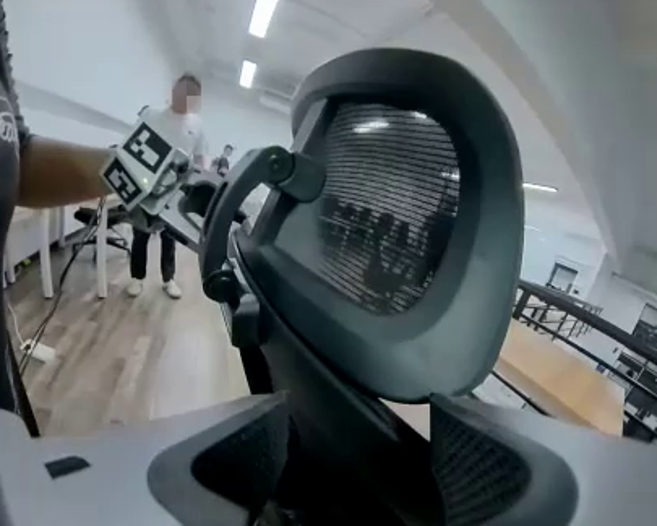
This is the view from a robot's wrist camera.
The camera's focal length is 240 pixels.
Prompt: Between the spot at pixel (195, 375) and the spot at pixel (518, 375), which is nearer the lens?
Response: Between the spot at pixel (518, 375) and the spot at pixel (195, 375), the one that comes first in depth is the spot at pixel (518, 375).

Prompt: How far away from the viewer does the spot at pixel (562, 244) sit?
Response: Seen from the camera, the spot at pixel (562, 244) lies at a depth of 4.28 m.

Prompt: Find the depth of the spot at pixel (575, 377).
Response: The camera sees the spot at pixel (575, 377) at a depth of 0.74 m.

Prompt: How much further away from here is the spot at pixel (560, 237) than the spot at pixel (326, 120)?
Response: The offset in depth of the spot at pixel (560, 237) relative to the spot at pixel (326, 120) is 4.12 m.

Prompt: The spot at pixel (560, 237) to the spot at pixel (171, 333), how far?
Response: Straight-line distance, the spot at pixel (560, 237) to the spot at pixel (171, 333): 7.13 m.

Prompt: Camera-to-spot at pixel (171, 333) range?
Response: The spot at pixel (171, 333) is at a depth of 1.53 m.

